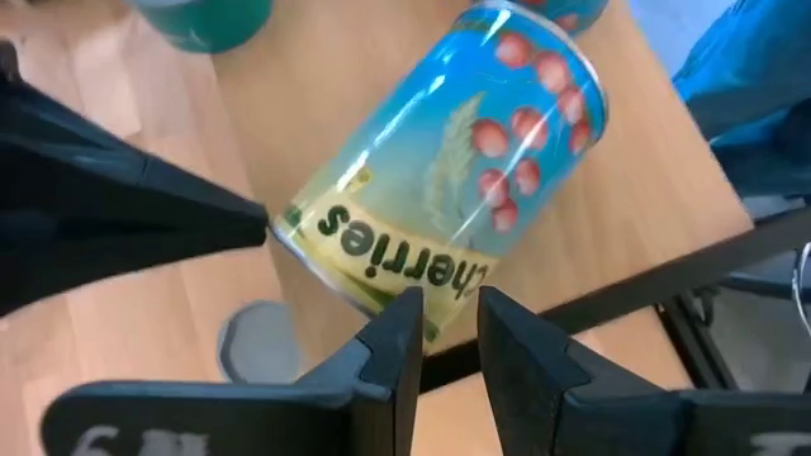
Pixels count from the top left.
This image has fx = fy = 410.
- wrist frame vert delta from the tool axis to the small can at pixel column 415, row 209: Up by 2.2 centimeters.
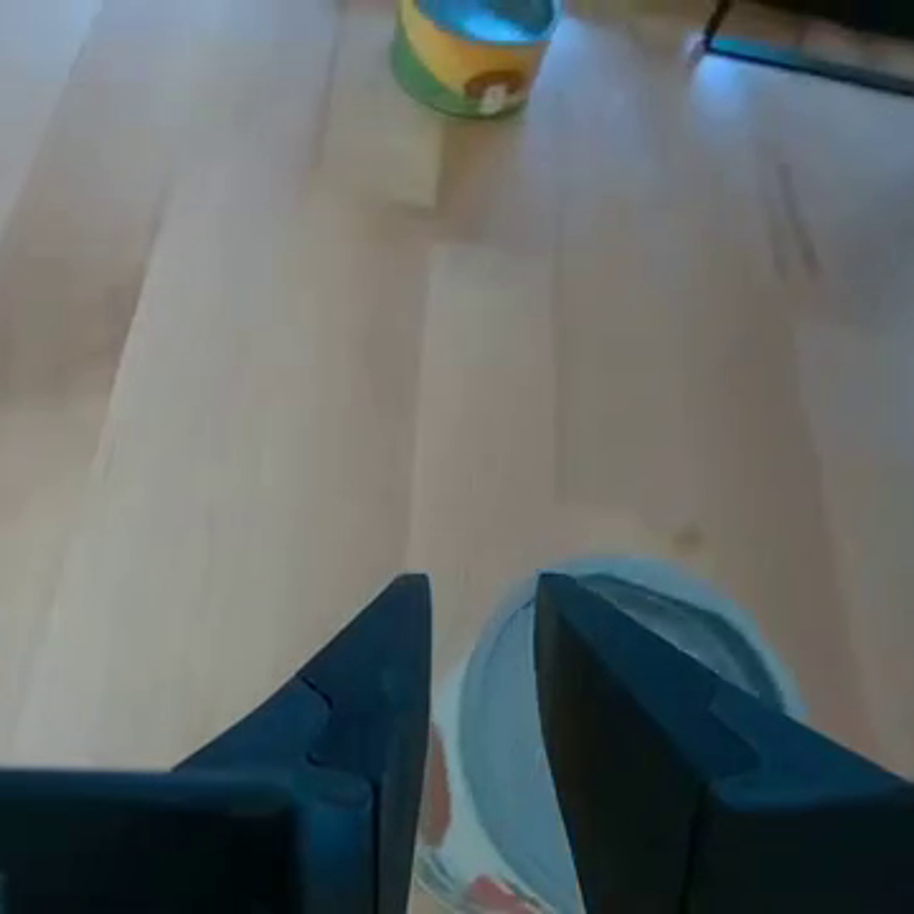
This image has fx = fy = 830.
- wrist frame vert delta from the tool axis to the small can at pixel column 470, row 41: Up by 10.1 centimeters.
